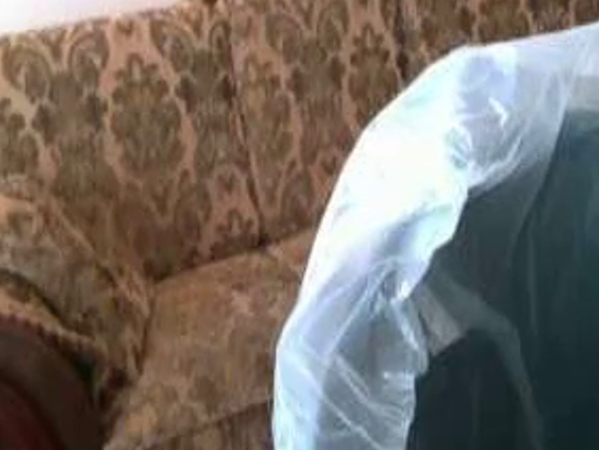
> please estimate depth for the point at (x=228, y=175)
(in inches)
The camera is 74.0 in from the point at (x=228, y=175).
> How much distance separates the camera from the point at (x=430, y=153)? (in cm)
I'd say 25.0 cm.
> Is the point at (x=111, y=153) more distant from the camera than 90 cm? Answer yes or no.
yes
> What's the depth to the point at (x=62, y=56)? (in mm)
Roughly 1731 mm.
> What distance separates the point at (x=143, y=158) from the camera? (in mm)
I'd say 1786 mm.
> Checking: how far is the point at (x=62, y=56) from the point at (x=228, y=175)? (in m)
Looks like 0.478 m.
